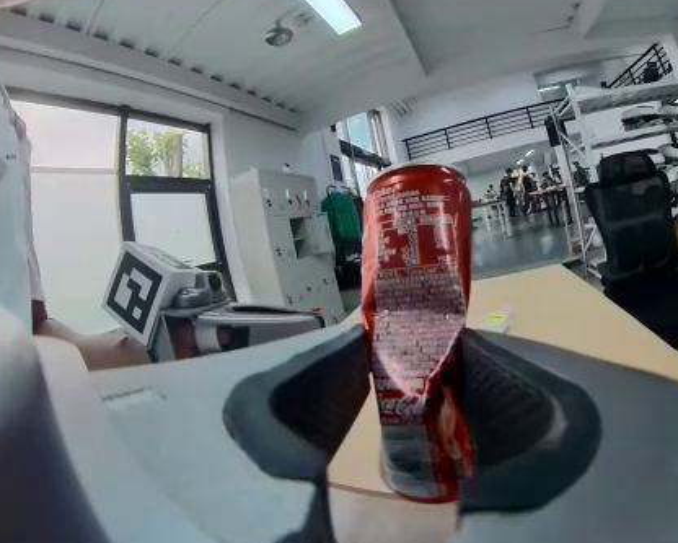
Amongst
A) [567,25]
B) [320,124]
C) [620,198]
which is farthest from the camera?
[320,124]

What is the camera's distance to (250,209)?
2.369 m

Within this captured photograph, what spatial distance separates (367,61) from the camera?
1.951m

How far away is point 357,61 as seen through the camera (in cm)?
194.2

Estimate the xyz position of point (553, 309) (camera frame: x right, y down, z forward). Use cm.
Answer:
(68.0, 16.7, 62.5)

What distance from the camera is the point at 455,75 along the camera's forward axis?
1.868 metres

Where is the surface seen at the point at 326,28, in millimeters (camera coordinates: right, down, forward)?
(-249, -1932, 1449)

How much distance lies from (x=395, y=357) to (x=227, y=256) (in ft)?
9.667

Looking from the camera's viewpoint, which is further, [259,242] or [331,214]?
[331,214]

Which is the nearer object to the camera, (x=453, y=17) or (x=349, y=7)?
(x=349, y=7)

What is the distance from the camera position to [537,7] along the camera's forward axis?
873 millimetres

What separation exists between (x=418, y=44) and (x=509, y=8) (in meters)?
0.966

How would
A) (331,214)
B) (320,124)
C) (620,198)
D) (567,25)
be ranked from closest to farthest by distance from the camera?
1. (620,198)
2. (567,25)
3. (320,124)
4. (331,214)

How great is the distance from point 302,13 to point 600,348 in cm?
248.2

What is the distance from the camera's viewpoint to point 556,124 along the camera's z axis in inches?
58.87

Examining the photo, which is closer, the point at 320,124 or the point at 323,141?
the point at 320,124

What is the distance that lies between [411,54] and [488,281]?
2.099 meters

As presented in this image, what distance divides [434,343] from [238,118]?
3.123 m

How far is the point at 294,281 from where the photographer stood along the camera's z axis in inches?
100.99

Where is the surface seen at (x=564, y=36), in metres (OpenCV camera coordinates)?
(2.196, -2.359, 1.042)

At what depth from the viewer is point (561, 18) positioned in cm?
89.1

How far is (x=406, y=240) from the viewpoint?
91 mm

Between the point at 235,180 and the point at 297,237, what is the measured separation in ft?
2.849
